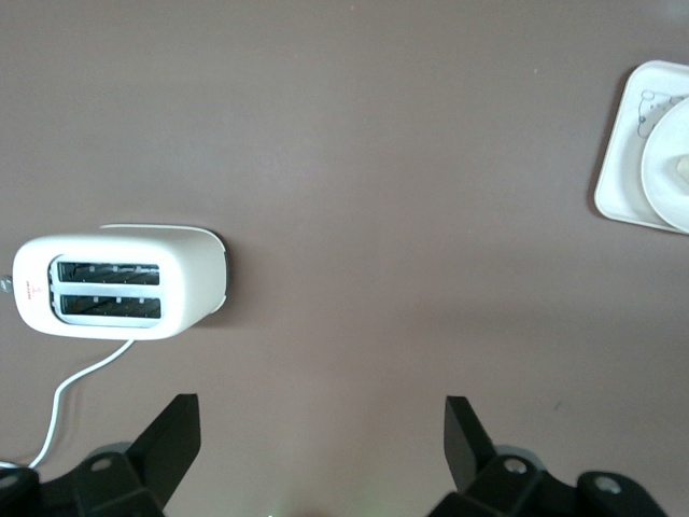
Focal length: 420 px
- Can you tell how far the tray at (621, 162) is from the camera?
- 23.6 inches
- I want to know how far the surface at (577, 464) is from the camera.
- 26.7 inches
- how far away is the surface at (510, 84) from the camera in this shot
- 23.5 inches
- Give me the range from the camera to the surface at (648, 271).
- 24.6 inches
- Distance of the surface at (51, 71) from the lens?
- 24.7 inches
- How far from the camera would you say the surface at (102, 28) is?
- 24.2 inches
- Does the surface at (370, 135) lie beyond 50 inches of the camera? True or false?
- False
